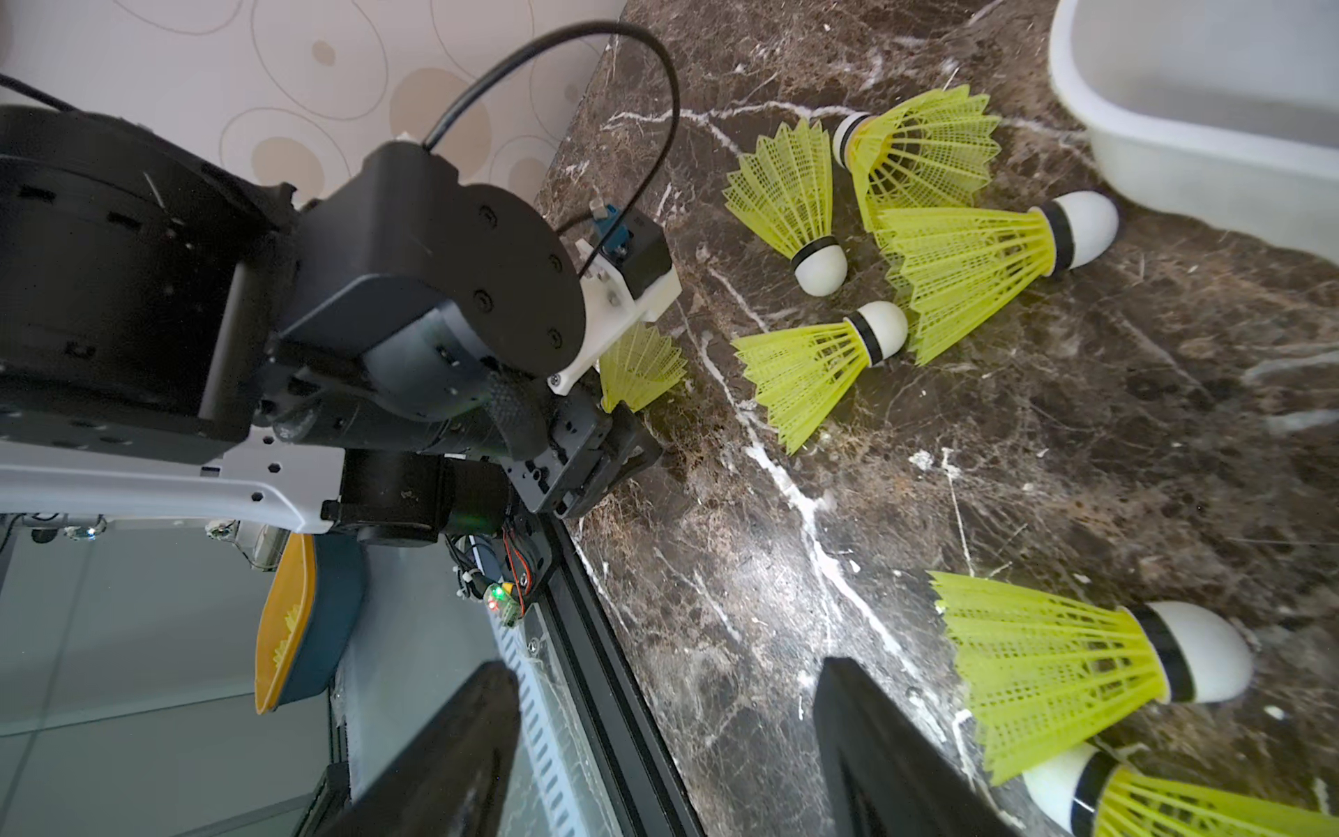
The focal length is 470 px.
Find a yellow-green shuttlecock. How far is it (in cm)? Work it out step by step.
Location: (802, 364)
Opposite edges: (757, 400), (906, 327)
Apparent size = sqrt((906 - 757)^2 + (400 - 327)^2) = 166 px
True size: about 7.7 cm
Depth = focal length * true size / apparent size = 470 * 7.7 / 166 = 21.8 cm
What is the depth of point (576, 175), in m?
0.490
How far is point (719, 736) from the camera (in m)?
0.264
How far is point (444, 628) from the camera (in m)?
0.498
